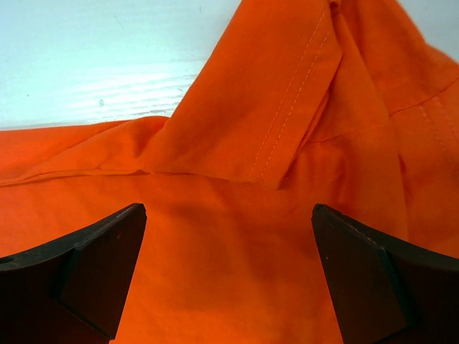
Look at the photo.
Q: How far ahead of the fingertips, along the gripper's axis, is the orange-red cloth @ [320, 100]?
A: The gripper's remaining advance to be level with the orange-red cloth is 5.0 cm.
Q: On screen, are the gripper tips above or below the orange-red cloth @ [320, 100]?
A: In the 2D image, the gripper tips are below the orange-red cloth @ [320, 100].
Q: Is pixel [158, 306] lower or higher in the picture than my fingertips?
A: In the picture, pixel [158, 306] appears lower than the fingertips.
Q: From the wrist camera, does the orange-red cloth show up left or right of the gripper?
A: Relative to the gripper, the orange-red cloth is on the right.
